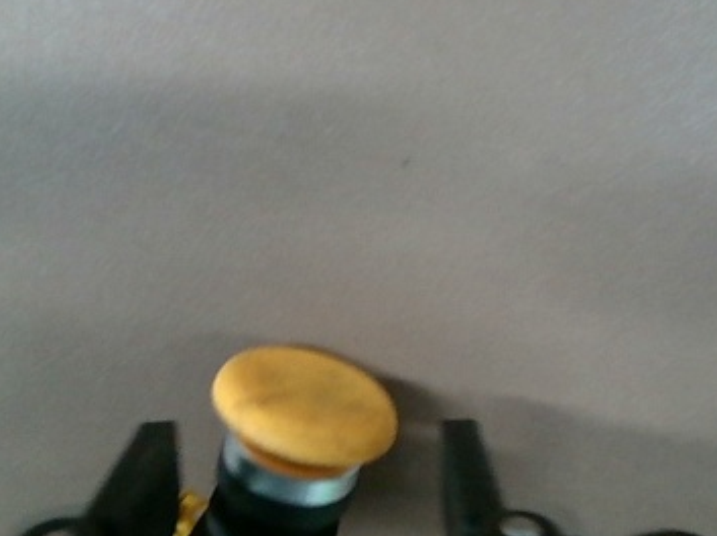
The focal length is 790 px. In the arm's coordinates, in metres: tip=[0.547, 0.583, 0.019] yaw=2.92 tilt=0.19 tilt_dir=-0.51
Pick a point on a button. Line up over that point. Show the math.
Button: at (299, 409)
Spot straight below the gripper: (308, 457)
Gap right in the image ≈ 0.000 m
Gap up in the image ≈ 0.013 m
Image right, in the arm's axes = (cos(yaw), sin(yaw)) = (cos(2.92), sin(2.92)) = (-0.976, 0.220)
Image up, in the arm's axes = (-sin(yaw), cos(yaw)) = (-0.220, -0.976)
Move = gap right × image right + gap up × image up = 0.000 × (-0.976, 0.220) + 0.013 × (-0.220, -0.976) = (-0.003, -0.013) m
Target = tip + move = (0.547, 0.583) + (-0.003, -0.013) = (0.544, 0.570) m
Length of the move = √((-0.003)² + (-0.013)²) = 0.013 m
Lined up already (within 0.02 m)? 0.013 < 0.02, so yes
